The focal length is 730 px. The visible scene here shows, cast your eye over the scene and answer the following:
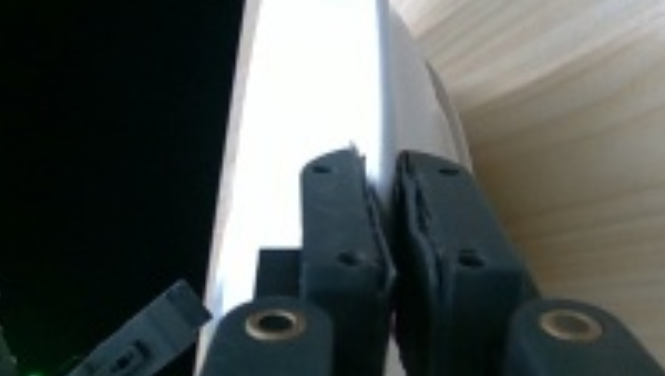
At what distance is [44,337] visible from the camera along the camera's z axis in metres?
1.018

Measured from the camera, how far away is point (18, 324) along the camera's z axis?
3.294 feet

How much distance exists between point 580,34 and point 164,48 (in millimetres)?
1028

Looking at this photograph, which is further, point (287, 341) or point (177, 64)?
point (177, 64)

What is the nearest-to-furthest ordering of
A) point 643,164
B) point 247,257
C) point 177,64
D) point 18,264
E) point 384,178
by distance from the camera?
point 384,178
point 643,164
point 247,257
point 18,264
point 177,64

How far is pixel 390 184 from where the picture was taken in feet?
0.343

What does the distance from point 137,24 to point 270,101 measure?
0.964m

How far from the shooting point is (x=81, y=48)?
3.616 feet

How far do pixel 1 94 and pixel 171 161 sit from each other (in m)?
0.265

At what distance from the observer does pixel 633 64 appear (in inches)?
7.54

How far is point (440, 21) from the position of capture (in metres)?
0.292

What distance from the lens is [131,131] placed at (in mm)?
1114

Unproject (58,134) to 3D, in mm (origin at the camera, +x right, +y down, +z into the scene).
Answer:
(-409, -80, 1065)

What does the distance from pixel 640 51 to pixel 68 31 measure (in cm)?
105.1

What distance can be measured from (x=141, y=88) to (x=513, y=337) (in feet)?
3.685

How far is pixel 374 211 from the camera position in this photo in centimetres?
9.4

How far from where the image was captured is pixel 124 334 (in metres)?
0.296

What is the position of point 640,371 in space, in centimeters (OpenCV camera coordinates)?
(2.7, 1.6, 6.4)

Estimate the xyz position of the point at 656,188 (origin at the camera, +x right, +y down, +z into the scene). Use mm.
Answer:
(79, 0, 178)

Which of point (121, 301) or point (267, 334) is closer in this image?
point (267, 334)

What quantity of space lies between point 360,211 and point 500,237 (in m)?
0.018

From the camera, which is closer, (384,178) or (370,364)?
(370,364)

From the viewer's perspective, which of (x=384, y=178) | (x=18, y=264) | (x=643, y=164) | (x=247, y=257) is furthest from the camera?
(x=18, y=264)
